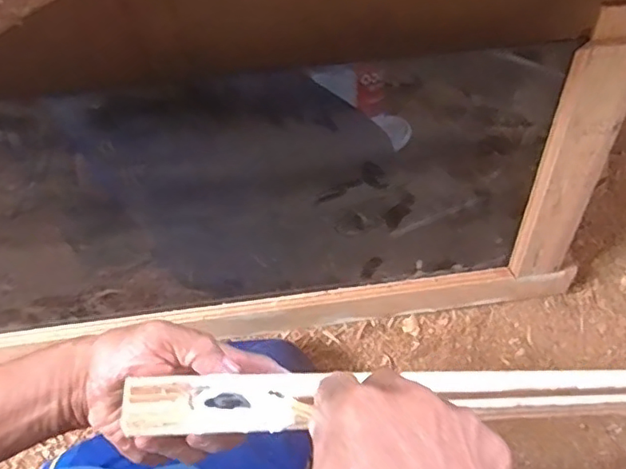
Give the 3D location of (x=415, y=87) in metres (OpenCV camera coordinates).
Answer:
(0.099, -0.141, 0.548)

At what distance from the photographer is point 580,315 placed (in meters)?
0.836

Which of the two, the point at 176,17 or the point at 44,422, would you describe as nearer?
the point at 44,422

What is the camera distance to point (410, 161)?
615 mm

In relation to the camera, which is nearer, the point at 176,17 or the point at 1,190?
the point at 176,17

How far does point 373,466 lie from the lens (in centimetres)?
23.1

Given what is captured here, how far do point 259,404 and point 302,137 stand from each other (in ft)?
0.979

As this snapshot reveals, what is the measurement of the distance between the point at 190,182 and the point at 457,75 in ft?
0.964

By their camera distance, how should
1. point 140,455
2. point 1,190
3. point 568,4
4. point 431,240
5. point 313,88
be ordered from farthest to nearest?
1. point 1,190
2. point 431,240
3. point 568,4
4. point 313,88
5. point 140,455

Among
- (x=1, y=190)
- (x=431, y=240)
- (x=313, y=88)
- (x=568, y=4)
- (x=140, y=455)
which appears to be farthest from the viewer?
(x=1, y=190)

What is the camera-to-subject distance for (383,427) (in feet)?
0.790

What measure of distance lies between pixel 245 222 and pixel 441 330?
0.356m

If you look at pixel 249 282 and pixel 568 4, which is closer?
pixel 568 4

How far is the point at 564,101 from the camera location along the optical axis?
562 mm

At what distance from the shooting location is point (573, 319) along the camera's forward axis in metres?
0.836

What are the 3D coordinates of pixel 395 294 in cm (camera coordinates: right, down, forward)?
(11.5, 8.3, 78.8)

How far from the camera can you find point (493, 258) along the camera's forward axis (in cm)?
76.1

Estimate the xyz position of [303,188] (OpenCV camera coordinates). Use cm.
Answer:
(-1.0, -5.0, 62.7)

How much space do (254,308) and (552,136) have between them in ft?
1.419

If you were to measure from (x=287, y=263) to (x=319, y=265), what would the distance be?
4.4 centimetres

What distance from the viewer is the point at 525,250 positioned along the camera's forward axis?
0.743 meters

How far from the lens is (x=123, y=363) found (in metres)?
0.377

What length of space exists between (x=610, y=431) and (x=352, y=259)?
1.430ft
